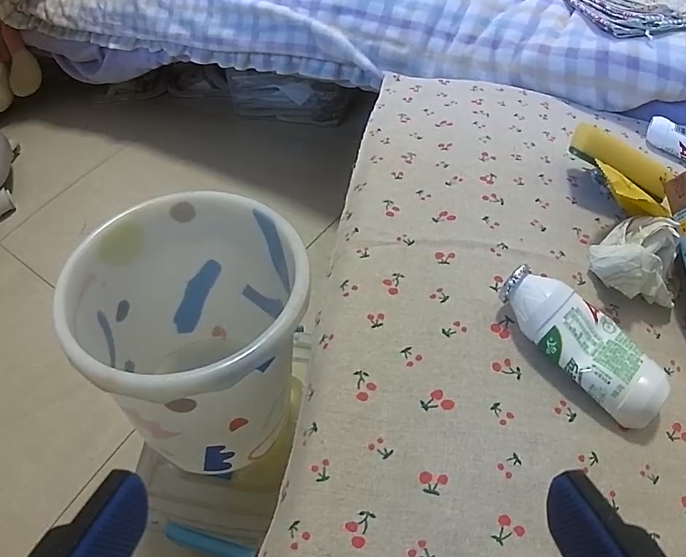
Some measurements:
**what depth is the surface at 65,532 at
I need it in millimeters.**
71

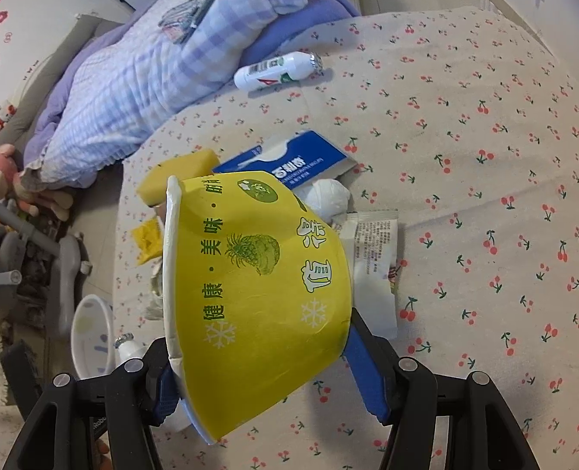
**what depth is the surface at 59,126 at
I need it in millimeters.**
821

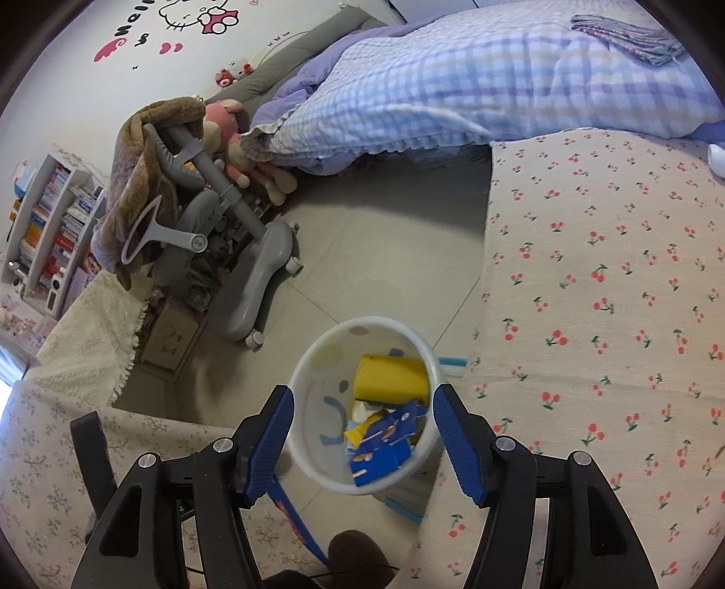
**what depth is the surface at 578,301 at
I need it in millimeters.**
166

